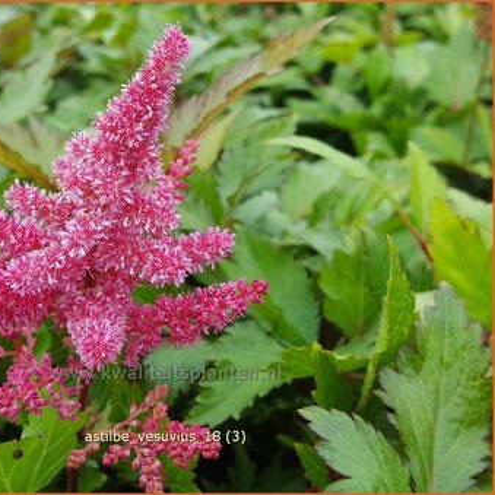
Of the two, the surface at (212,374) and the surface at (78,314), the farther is the surface at (212,374).
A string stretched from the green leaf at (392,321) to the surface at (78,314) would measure 13 centimeters.
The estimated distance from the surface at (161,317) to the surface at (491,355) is 14 centimeters.
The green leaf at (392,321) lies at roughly 51 centimeters from the camera.
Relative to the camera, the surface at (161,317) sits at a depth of 47 centimeters.
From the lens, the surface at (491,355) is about 53 centimeters away.
